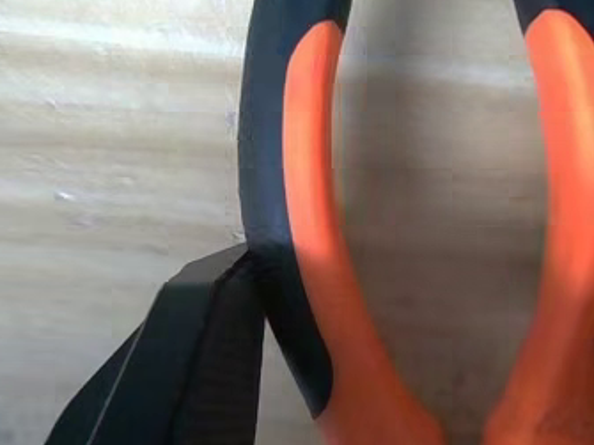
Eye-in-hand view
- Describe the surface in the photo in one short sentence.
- It is a pale wooden surface with visible grain.
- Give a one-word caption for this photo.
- Handles
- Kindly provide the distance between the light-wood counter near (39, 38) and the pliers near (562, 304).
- approx. 10.2 cm
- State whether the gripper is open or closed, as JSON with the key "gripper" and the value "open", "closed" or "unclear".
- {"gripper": "unclear"}
